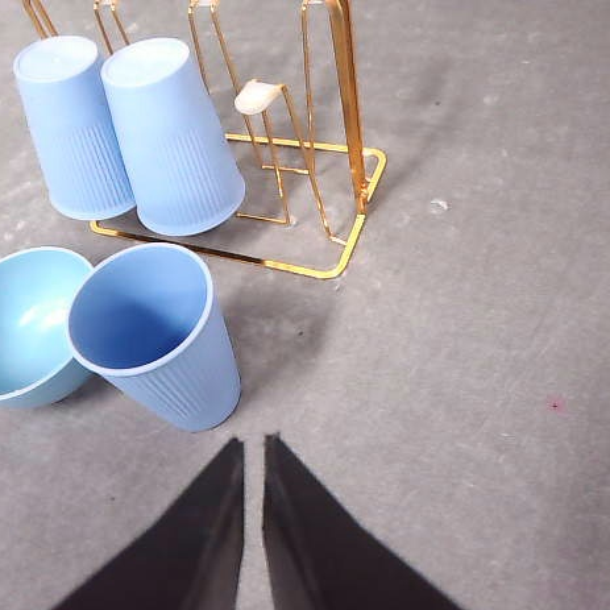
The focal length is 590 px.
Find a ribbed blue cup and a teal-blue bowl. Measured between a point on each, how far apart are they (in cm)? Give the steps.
Ribbed blue cup: pixel (157, 335), depth ~ 37.3 cm
Teal-blue bowl: pixel (12, 324), depth ~ 44.5 cm
Gap across the image ~ 11.9 cm
Depth gap = 44.5 - 37.3 = 7.2 cm
Distance = sqrt(gap across the image**2 + depth gap**2) = sqrt(11.9**2 + 7.2**2) = 13.9 cm
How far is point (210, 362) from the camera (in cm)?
31.8
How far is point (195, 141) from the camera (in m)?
0.376
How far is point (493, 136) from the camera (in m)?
0.454
